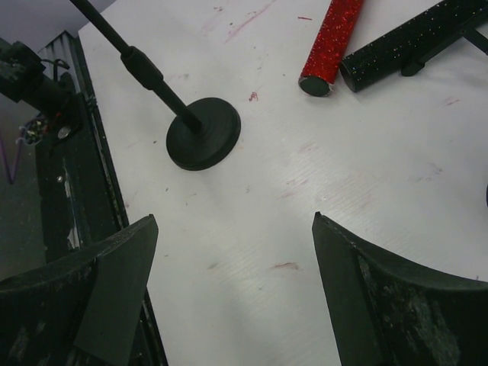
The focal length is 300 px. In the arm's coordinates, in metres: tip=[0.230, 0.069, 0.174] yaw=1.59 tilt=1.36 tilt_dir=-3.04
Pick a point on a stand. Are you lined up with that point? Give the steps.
Stand: pixel (203, 131)
Where the gripper would land, going straight down: (303, 278)
Offset right in the picture ≈ -0.109 m
Offset up in the picture ≈ 0.191 m
Picture right, in the arm's axes = (cos(yaw), sin(yaw)) = (cos(1.59), sin(1.59)) = (-0.019, 1.000)
Picture up, in the arm's axes = (-sin(yaw), cos(yaw)) = (-1.000, -0.019)
Move = offset right × picture right + offset up × picture up = -0.109 × (-0.019, 1.000) + 0.191 × (-1.000, -0.019) = (-0.189, -0.113) m
New position = tip + move = (0.230, 0.069) + (-0.189, -0.113) = (0.041, -0.044) m
Length of the move = √((-0.189)² + (-0.113)²) = 0.220 m
Lined up (within 0.02 m)? 0.220 ≥ 0.02, so no
